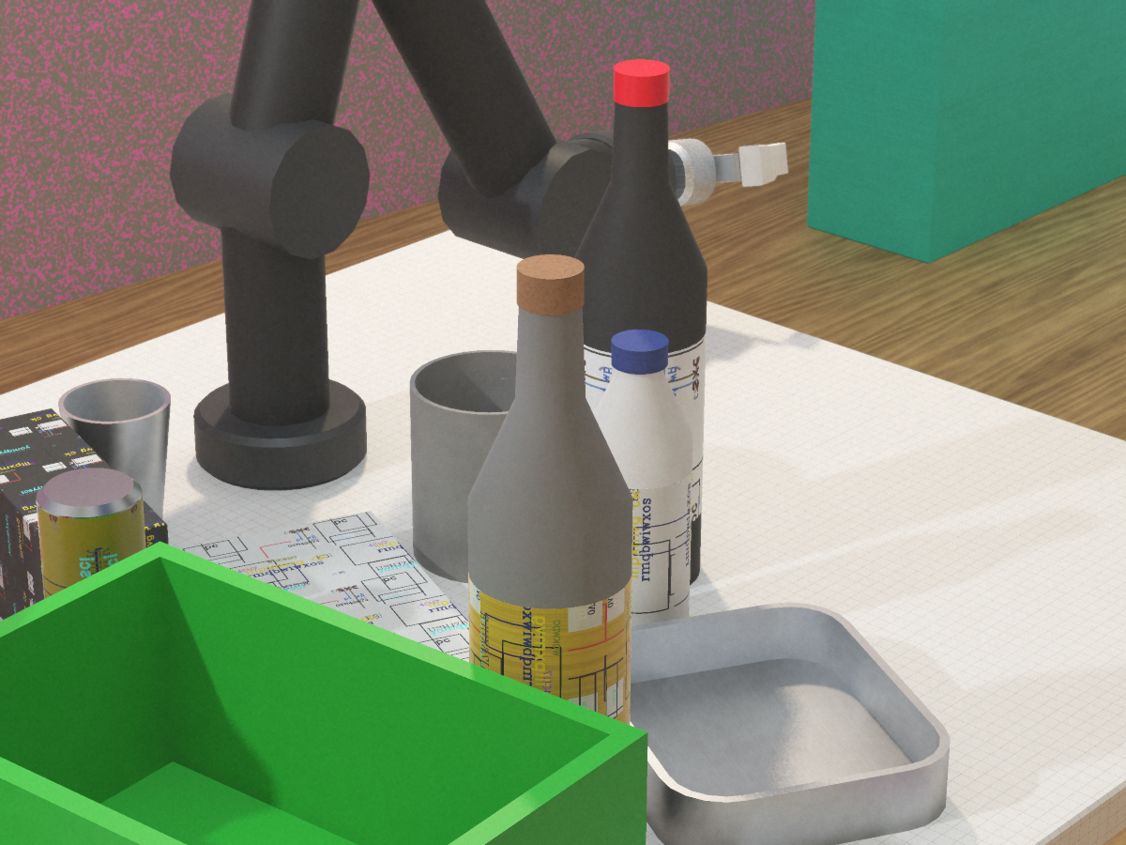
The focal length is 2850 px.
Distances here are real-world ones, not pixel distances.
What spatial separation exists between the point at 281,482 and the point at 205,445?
0.182ft

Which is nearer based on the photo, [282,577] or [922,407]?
[282,577]

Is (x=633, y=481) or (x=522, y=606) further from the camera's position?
(x=633, y=481)

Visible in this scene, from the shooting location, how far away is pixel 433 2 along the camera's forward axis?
5.620 ft

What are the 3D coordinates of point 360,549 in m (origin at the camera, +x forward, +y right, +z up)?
(1.625, -0.115, -0.073)

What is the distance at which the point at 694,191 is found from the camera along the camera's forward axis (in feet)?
6.325

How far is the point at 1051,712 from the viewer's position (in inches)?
59.06

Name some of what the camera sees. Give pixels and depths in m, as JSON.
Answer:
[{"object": "tray", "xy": [780, 731], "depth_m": 1.475}]

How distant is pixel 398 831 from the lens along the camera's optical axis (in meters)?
1.356

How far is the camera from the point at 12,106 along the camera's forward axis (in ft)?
13.696

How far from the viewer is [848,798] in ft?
4.512

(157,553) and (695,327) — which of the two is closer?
(157,553)

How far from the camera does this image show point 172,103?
4355 mm

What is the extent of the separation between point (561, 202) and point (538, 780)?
59.4 cm

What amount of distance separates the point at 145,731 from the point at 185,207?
1.343ft

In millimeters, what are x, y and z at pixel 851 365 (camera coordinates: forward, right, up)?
(1918, 194, 38)

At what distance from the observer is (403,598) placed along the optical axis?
1572 mm

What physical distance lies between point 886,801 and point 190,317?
301.5 cm
